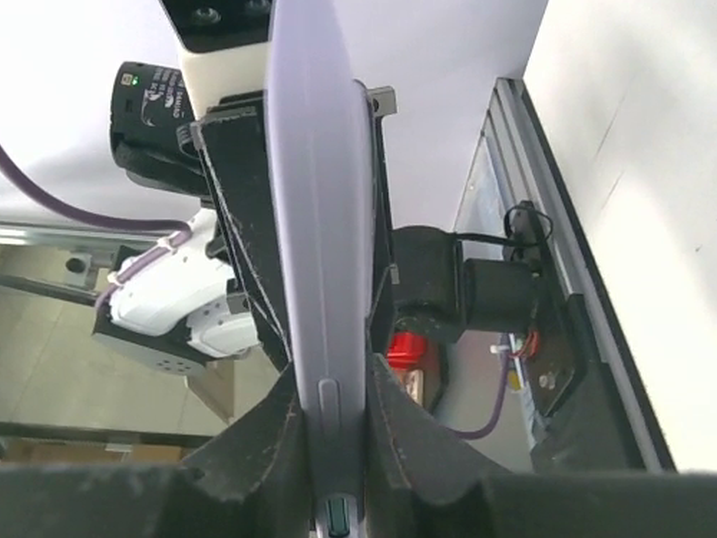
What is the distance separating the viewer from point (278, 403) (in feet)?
0.332

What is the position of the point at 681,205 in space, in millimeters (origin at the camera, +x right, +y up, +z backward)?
(177, 35, -307)

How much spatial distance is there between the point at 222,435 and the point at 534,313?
409 mm

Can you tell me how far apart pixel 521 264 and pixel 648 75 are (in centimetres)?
17.2

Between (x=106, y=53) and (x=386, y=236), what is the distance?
1.890 ft

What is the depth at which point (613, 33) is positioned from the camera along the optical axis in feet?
1.321

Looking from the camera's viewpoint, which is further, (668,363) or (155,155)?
(668,363)

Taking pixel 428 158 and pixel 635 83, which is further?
pixel 428 158

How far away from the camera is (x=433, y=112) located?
29.17 inches

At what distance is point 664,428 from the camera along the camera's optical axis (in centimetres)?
30.1

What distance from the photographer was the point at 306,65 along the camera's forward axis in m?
0.075

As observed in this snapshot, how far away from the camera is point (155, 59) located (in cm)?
65.4

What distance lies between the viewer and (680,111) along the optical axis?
317 mm

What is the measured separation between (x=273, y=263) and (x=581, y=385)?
0.291 m

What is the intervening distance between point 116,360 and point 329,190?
3308 millimetres

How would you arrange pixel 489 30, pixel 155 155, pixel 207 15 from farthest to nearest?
pixel 489 30 > pixel 155 155 > pixel 207 15

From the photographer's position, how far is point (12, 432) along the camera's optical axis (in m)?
2.864

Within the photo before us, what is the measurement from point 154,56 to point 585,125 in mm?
491

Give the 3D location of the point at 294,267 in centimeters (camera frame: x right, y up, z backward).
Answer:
(-0.9, 0.0, -8.1)

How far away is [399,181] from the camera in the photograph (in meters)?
0.818

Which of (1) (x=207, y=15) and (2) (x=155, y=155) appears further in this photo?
(2) (x=155, y=155)

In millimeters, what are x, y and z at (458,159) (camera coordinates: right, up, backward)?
(140, 155, -794)

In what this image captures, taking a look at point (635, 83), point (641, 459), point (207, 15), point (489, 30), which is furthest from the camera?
point (489, 30)
